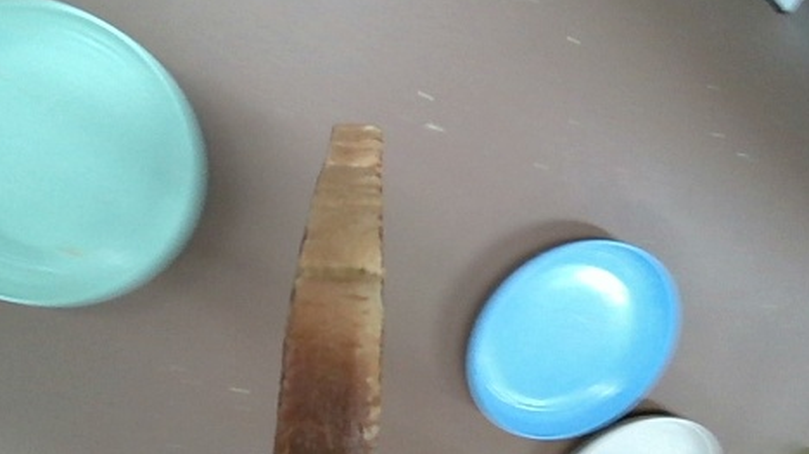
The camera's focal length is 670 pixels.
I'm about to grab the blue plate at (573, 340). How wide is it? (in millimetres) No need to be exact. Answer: 200
